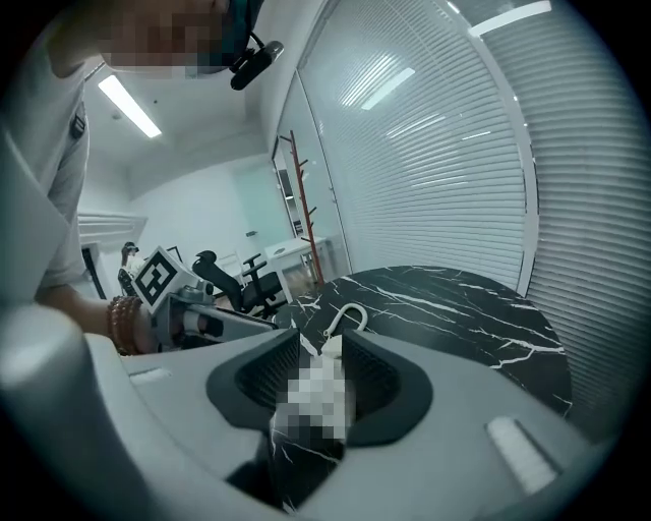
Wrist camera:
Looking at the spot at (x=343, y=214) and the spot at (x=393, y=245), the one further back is the spot at (x=343, y=214).
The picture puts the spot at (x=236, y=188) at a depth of 277 cm.
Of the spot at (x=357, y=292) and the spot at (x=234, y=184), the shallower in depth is the spot at (x=357, y=292).
